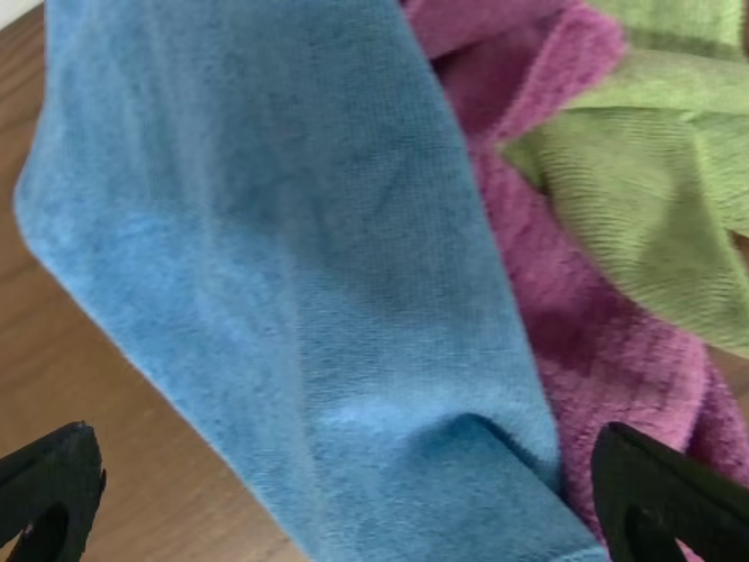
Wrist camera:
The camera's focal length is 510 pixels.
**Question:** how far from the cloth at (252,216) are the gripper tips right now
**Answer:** 9.2 cm.

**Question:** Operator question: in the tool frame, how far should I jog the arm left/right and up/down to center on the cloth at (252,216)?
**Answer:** 2.8 cm to the left, 2.2 cm up.

